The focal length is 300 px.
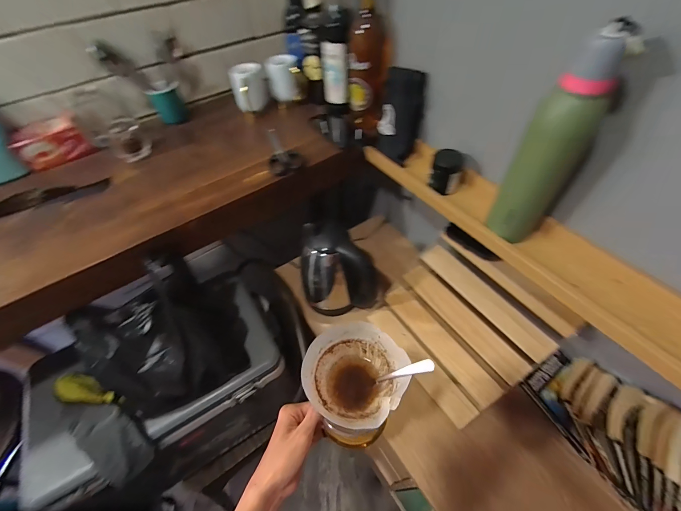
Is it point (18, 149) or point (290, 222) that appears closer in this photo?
point (18, 149)

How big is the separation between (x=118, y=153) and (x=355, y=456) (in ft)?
4.102

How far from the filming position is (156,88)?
68.9cm

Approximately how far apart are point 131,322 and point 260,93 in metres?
0.569

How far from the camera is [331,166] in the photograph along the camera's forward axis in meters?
1.049

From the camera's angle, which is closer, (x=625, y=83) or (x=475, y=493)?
(x=625, y=83)

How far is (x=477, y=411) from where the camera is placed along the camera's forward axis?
58.6 cm

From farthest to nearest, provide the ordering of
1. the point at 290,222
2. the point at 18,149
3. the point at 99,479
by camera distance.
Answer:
the point at 290,222, the point at 18,149, the point at 99,479

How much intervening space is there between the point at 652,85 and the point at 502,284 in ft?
1.205

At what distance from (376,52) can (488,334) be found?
0.601 metres

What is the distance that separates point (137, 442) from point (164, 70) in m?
0.781

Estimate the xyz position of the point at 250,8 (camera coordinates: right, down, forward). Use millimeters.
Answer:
(-225, -615, 750)

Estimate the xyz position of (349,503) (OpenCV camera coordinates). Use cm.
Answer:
(3.3, 90.7, 110.0)

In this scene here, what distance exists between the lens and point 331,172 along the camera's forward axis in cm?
105.9

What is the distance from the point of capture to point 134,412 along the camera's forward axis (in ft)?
1.859

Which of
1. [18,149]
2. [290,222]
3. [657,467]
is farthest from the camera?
[290,222]

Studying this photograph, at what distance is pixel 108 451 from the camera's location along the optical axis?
0.549m

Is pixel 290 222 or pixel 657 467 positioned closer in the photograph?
pixel 657 467

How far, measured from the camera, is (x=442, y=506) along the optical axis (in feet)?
1.774

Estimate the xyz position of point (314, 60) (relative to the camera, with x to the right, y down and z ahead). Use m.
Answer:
(-0.062, -0.463, 0.714)

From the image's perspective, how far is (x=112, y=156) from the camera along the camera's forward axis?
0.641 metres

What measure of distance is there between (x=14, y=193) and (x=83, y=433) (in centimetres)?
48.6

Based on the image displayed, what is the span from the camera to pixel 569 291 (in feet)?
1.471
